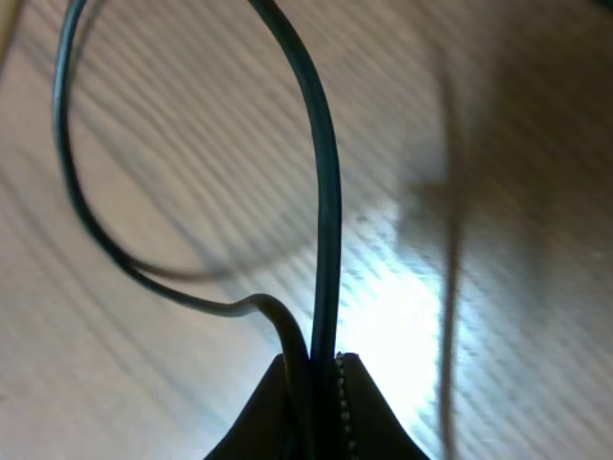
Input: 9 cm — is the point at (249, 271) closer than that to the camera?
Output: No.
Input: Say the depth of the point at (408, 344). (in centimeters) Digits only.
Output: 14.0
Input: What's the range from the camera to the point at (150, 406)? (in centimeters) Digits only.
Output: 20.6
Input: What is the depth value of the point at (194, 81)? (in centimeters) Digits only.
Output: 15.4
